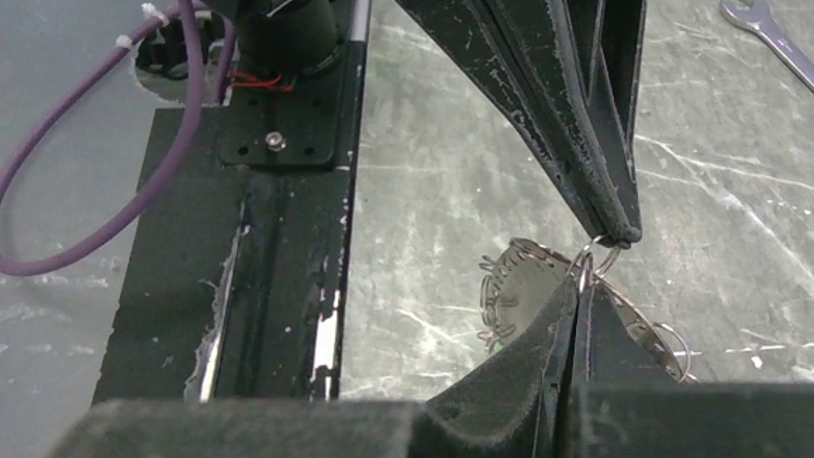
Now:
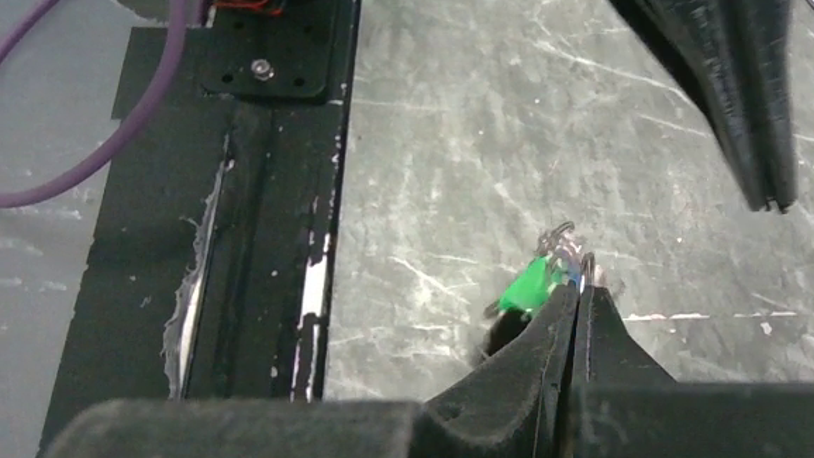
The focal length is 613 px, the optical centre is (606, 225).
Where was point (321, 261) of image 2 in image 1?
[332, 316]
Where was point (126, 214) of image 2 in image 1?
[149, 280]
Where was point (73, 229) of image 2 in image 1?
[100, 296]
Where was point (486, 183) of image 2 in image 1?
[485, 237]
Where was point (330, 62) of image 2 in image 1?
[337, 132]
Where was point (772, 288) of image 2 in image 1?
[760, 323]
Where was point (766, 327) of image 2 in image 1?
[757, 361]
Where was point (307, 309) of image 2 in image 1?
[319, 362]
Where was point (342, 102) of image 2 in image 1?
[349, 167]
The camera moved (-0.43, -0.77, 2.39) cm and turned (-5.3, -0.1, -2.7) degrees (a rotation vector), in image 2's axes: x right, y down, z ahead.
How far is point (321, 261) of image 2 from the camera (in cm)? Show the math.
In image 1: (332, 316)
Lens distortion: small
With the camera's turn undone = (332, 316) rotated by (5.3, 0.1, 2.7) degrees = (333, 246)
Parallax in y = 246 - 261 = -15 px
Pixels from centre = 246 - 225 = 21 px
Depth = (focal length * move down - pixels from centre * move ahead) / parallax = (613 * (-0.77) - 21 * 2.39) / (-15) = (-472.01 - 50.19) / (-15) = -522.2 / (-15) = 34.8 cm
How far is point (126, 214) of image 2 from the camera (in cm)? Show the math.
In image 1: (149, 280)
Lens distortion: small
With the camera's turn undone = (149, 280) rotated by (5.3, 0.1, 2.7) degrees = (151, 202)
Parallax in x = 151 - 126 = 25 px
Pixels from centre = 151 - 606 = -455 px
Depth = (focal length * move right - pixels from centre * move ahead) / parallax = (613 * (-0.43) - (-455) * 2.39) / 25 = (-263.59 - (-1087.45)) / 25 = 823.86 / 25 = 33.0 cm
